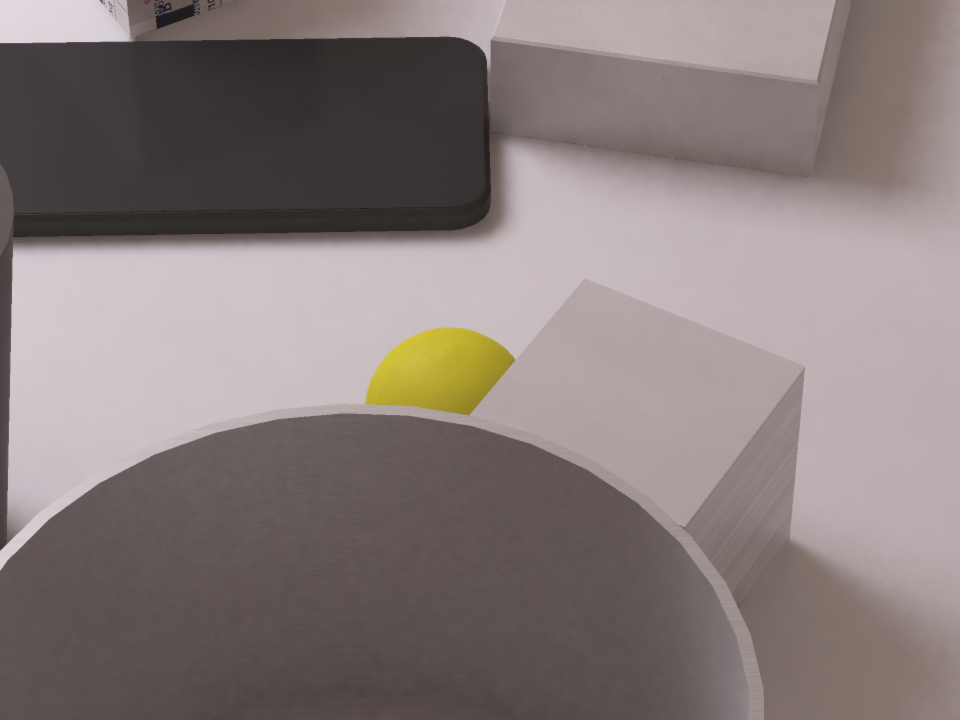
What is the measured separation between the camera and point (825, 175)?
3.046ft

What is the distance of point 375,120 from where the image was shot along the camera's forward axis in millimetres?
933

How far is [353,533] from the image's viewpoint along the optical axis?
2.476ft

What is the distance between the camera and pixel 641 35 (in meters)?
0.918

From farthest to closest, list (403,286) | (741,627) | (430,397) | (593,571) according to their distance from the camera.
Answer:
(403,286), (430,397), (593,571), (741,627)

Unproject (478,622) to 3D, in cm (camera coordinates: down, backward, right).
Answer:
(6.1, -76.8, 0.0)

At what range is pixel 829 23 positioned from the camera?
0.921 metres

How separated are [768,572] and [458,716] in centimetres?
9.1

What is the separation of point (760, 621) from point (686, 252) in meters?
0.134

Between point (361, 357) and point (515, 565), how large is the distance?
141mm

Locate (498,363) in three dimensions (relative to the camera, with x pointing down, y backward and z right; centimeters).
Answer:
(0.1, -82.0, 0.5)

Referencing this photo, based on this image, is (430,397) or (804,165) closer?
(430,397)

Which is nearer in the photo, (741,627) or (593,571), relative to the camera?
(741,627)

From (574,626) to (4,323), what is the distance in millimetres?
148

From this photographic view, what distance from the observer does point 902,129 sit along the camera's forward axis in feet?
3.092

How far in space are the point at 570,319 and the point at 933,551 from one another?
111 mm

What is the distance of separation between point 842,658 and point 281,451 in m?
0.157

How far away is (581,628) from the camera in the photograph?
751 mm

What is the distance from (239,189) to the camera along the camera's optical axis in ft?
2.995

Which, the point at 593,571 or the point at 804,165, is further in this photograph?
the point at 804,165

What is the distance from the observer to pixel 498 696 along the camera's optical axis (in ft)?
2.568

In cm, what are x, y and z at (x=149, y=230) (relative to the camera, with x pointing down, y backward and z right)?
(-3.6, -90.9, -9.1)

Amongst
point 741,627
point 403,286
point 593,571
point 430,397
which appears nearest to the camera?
point 741,627
